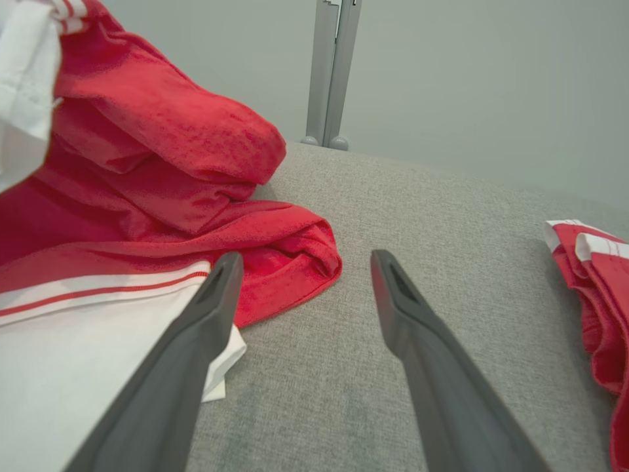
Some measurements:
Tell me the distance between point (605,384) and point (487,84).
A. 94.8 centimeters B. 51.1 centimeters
B
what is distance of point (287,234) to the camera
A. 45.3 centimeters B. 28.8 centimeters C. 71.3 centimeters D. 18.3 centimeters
D
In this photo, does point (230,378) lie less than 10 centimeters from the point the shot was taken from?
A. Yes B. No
B
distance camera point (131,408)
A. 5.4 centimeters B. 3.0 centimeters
A
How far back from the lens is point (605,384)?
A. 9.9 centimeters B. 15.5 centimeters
B
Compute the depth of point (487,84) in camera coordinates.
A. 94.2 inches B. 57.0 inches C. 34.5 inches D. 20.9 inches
D
